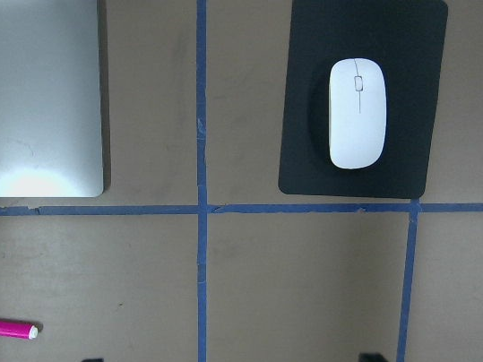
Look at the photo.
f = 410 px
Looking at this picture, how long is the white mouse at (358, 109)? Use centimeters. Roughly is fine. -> 11 cm
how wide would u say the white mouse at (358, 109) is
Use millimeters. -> 58 mm
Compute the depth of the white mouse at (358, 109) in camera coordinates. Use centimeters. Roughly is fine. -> 42 cm
